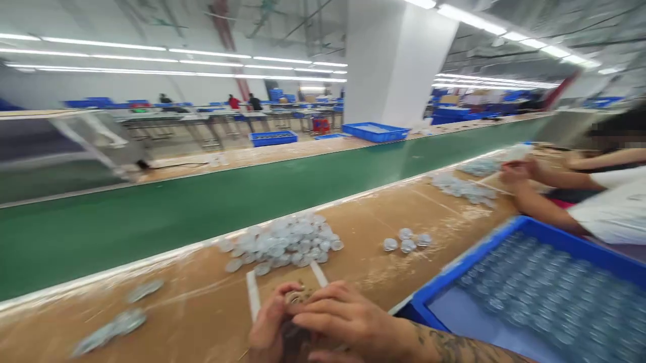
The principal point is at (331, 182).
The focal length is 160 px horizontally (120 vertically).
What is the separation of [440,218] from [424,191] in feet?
0.56

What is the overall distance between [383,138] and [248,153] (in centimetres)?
118.7

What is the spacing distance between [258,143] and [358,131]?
1.44m

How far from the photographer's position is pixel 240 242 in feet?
1.54

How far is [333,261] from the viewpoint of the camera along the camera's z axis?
1.411 ft

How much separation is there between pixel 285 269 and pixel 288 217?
8.09 inches

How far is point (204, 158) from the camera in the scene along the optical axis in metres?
1.05

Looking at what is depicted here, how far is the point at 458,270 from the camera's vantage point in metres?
0.40

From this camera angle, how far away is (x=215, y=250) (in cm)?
45.8

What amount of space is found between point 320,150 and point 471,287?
3.799 feet

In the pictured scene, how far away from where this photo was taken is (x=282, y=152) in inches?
49.75

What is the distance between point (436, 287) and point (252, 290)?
431 millimetres

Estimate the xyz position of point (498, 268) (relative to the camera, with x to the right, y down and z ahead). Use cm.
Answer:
(49.0, 33.4, 46.3)

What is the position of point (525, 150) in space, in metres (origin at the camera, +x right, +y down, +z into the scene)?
(1.241, -0.272, 1.009)

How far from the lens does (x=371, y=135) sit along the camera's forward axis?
1457 mm

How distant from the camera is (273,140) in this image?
221.0 cm

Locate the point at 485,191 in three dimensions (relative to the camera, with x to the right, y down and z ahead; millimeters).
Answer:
(709, 57, 726)

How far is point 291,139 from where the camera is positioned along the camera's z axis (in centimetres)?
213.8
